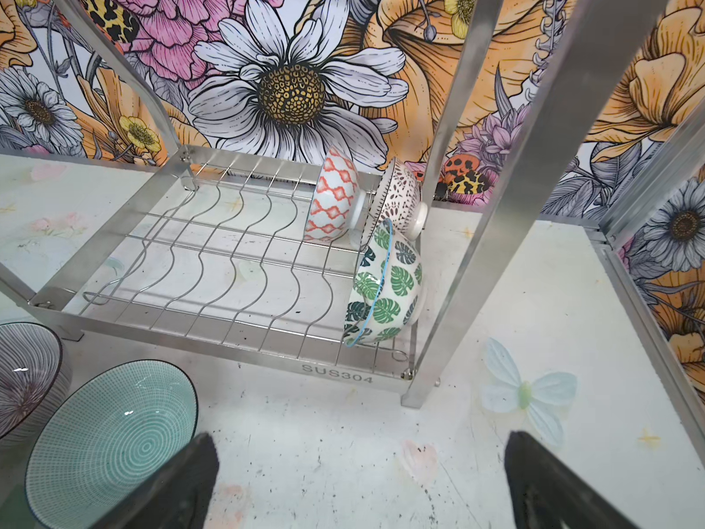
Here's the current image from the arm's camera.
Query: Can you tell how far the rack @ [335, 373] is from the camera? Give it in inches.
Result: 10.5 in
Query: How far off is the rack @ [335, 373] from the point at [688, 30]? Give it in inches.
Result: 21.2 in
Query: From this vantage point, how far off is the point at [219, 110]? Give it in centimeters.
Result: 48.9 cm
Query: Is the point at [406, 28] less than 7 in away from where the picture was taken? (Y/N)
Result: N
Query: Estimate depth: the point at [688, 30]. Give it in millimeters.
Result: 347 mm
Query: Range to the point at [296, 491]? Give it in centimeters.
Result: 25.3 cm
